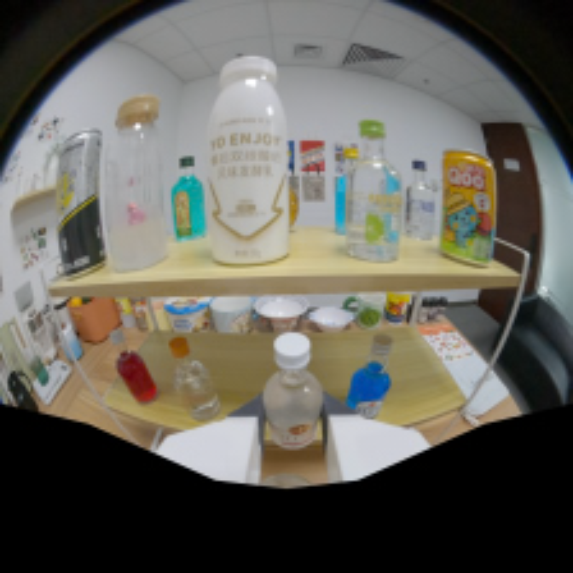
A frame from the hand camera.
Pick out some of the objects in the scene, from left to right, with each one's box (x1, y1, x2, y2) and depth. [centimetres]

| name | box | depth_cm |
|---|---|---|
| clear bottle with orange cap | [105, 95, 166, 271] | 11.6 |
| red liquid bottle | [110, 330, 159, 404] | 18.9 |
| clear bottle with orange cap | [169, 338, 220, 422] | 18.1 |
| clear bottle with green cap | [171, 156, 205, 240] | 21.4 |
| white yogurt bottle | [205, 56, 289, 266] | 11.1 |
| white bowl | [253, 297, 310, 333] | 63.7 |
| white bowl | [310, 307, 353, 333] | 63.7 |
| blue liquid bottle | [335, 148, 358, 235] | 20.3 |
| clear bottle with green cap | [345, 120, 402, 261] | 11.7 |
| blue liquid bottle | [345, 335, 391, 420] | 17.9 |

